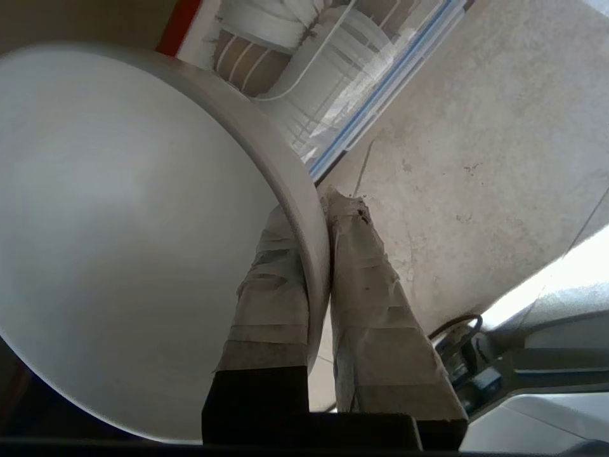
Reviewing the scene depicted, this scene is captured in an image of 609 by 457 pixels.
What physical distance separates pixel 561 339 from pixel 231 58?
1.855 ft

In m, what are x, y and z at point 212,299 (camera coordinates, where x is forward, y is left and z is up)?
(0.149, 0.034, -0.026)

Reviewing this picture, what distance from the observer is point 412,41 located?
0.329 meters

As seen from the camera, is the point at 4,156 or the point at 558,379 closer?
the point at 4,156

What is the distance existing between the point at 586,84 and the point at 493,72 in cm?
11.4

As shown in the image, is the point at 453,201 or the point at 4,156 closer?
the point at 4,156

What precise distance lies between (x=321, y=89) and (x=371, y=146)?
32.0cm

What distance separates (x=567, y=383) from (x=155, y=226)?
1.672 feet

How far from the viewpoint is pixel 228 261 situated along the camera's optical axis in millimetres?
149

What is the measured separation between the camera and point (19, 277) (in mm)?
130

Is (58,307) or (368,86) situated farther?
(368,86)

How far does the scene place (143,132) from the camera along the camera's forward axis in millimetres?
124

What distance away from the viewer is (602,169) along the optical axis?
586 mm

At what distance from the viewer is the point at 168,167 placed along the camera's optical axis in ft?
0.442

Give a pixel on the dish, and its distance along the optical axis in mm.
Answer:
[115, 242], 142 mm

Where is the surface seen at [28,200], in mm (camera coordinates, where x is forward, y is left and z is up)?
(125, 88, 9)

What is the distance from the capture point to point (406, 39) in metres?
0.331

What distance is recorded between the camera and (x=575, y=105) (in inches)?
22.21
